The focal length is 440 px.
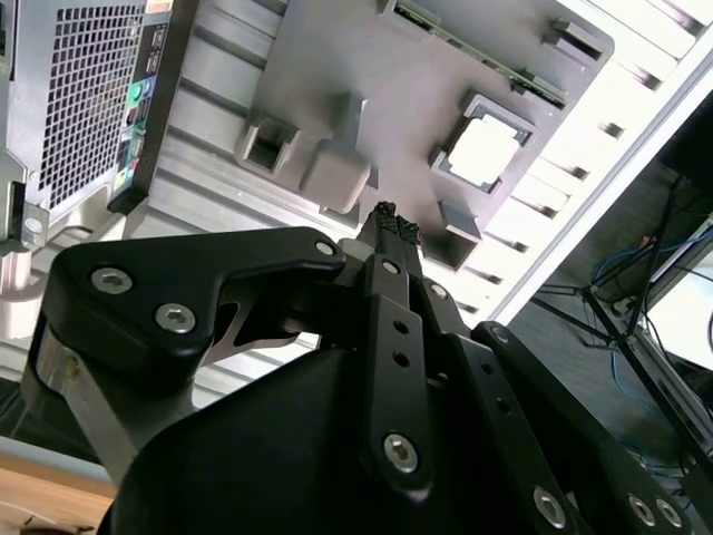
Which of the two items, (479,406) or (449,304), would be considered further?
(449,304)

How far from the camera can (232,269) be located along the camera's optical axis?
90 mm

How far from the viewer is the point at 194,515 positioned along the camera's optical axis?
0.164 feet

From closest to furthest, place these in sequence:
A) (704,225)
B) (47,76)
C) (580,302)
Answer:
(47,76), (704,225), (580,302)

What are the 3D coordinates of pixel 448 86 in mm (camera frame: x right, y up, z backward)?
(69, 132, -325)

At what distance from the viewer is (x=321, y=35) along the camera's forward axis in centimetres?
31.1

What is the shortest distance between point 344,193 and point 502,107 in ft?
0.559

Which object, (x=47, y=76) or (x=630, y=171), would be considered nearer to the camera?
(x=47, y=76)

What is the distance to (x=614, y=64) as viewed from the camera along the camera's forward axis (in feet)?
1.045

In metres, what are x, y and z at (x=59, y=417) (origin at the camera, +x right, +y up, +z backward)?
(-0.056, -0.029, -0.083)

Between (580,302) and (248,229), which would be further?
(580,302)

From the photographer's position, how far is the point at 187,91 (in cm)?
33.9

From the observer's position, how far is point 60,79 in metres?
0.209

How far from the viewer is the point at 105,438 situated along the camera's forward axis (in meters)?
0.069

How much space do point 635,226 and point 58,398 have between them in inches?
59.90

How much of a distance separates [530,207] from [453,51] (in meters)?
0.149

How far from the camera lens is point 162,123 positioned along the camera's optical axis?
334 mm

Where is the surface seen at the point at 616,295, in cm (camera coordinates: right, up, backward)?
(83.5, -9.7, -139.8)

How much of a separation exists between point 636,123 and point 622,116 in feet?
0.044

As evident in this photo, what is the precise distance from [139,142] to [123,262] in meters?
0.295

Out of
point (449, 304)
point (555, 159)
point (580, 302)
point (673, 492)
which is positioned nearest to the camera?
point (449, 304)

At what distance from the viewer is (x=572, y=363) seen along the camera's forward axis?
63.02 inches

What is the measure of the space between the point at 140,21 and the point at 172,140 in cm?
11.1
